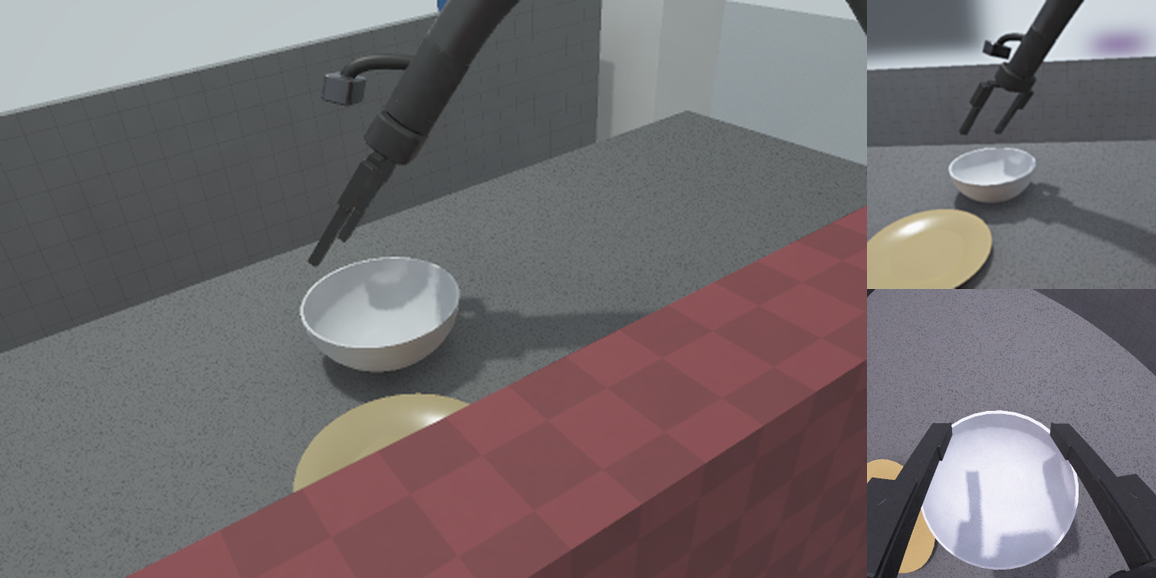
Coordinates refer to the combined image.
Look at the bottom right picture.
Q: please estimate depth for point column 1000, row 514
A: 9.4 in.
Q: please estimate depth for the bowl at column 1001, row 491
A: 9.6 in.
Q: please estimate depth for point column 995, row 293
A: 12.1 in.
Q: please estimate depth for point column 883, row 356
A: 12.6 in.
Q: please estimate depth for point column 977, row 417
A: 8.1 in.
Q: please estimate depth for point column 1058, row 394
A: 10.2 in.
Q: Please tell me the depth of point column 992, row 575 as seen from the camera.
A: 8.9 in.
